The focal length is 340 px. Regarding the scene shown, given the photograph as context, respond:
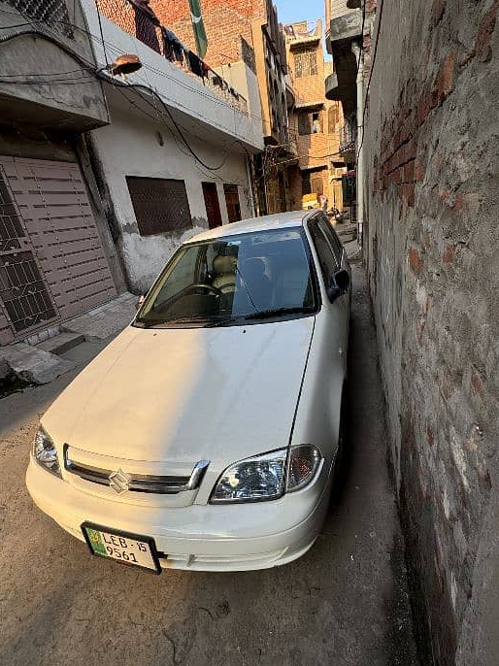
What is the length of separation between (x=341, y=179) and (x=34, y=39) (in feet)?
76.0

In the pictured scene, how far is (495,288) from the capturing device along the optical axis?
73cm

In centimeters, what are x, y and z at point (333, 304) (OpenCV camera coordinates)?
(62, -21, 251)

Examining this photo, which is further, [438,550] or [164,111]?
[164,111]

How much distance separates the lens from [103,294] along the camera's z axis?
6.40 metres

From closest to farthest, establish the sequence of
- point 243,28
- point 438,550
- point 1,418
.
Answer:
point 438,550, point 1,418, point 243,28

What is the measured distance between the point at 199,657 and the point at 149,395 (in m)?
1.22

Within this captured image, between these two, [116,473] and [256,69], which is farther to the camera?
[256,69]

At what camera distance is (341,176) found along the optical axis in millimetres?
24160

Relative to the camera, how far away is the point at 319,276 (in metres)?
2.53

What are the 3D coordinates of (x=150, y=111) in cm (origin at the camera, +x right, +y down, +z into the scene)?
(-218, -490, 746)

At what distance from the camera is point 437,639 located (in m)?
1.16

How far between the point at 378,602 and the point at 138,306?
259 centimetres

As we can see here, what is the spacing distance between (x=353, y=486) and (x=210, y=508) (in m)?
1.20

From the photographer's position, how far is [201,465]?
4.81 feet

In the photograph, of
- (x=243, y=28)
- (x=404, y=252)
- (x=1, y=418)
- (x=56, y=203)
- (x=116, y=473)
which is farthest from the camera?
(x=243, y=28)

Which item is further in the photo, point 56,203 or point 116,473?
point 56,203

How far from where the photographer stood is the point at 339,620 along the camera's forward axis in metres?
1.57

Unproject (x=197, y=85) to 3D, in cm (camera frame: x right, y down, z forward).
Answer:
(-132, -625, 856)

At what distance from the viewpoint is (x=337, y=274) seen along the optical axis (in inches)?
103

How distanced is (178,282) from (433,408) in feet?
7.52

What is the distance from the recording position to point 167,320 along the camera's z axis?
8.52ft

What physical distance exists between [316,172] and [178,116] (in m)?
18.9
